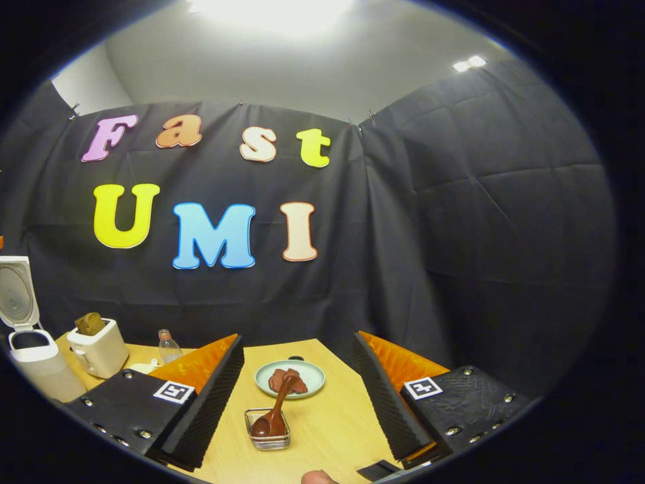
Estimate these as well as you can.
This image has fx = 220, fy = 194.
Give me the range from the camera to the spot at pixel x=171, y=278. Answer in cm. 73.2 centimetres
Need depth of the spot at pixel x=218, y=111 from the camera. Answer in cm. 84.1 centimetres
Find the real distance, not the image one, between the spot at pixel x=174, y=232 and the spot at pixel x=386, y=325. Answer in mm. 1013 millimetres
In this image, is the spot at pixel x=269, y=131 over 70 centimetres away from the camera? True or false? True
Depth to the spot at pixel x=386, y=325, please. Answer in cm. 83.7 centimetres
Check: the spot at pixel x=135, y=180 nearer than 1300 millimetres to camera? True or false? True
